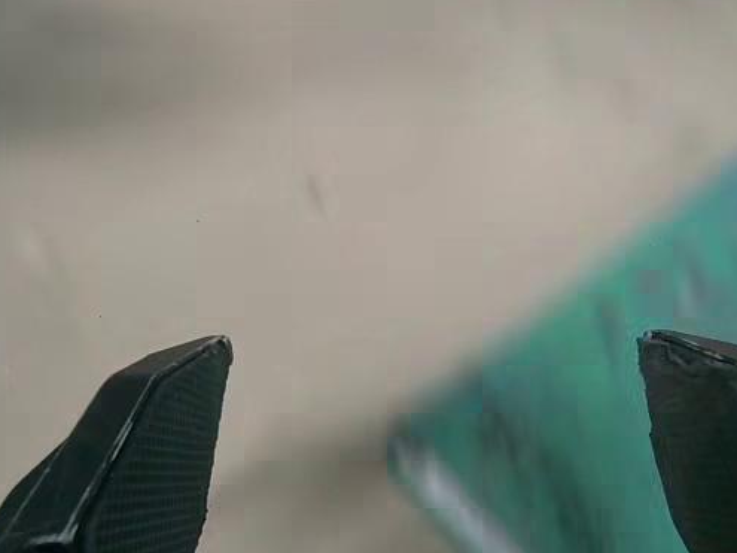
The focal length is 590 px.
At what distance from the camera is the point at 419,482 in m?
0.178

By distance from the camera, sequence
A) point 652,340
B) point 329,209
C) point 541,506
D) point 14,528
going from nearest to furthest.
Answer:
point 14,528
point 652,340
point 541,506
point 329,209

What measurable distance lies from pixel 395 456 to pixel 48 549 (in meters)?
0.148

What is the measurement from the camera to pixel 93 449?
0.210 ft

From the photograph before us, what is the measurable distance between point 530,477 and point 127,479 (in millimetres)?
136

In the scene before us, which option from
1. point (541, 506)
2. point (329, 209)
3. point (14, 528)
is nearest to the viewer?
point (14, 528)

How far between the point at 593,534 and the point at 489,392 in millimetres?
50

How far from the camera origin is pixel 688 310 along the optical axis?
219 millimetres

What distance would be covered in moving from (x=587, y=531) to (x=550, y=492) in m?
0.014

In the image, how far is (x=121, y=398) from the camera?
7.1 cm

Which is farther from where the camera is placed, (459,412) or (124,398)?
(459,412)

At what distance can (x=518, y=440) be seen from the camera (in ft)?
0.585

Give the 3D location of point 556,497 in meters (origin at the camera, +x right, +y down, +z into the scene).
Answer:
(0.055, 0.064, 0.168)

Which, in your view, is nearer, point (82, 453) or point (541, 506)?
point (82, 453)

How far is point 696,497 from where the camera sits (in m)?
0.079

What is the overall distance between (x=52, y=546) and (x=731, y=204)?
29.4 cm

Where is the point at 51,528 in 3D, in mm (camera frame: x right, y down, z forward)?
(-31, 24, 56)

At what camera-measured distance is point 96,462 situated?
0.062 metres

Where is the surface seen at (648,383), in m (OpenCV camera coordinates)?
(0.046, 0.018, 0.096)

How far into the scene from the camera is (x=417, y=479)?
178mm

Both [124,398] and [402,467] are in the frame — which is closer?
[124,398]

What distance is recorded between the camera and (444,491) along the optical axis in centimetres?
17.2

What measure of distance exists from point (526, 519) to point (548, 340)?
2.50 inches
